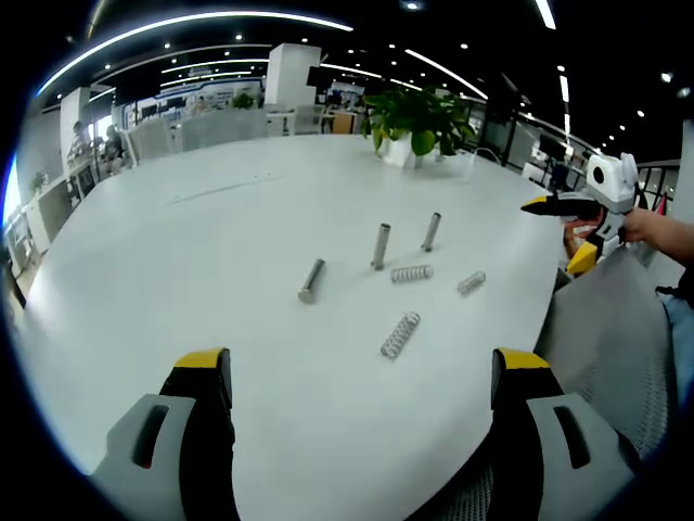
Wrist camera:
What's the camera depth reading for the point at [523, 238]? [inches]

16.8 in or so.

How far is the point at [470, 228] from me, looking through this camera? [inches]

About 16.3 in from the camera.

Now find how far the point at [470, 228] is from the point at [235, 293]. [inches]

It's about 16.2 in.

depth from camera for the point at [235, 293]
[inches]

Maybe 8.5 in.

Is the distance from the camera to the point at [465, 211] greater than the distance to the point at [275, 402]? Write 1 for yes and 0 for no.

1

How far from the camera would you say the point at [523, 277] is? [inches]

Approximately 11.9 in.

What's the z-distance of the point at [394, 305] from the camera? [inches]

It's about 9.2 in away.

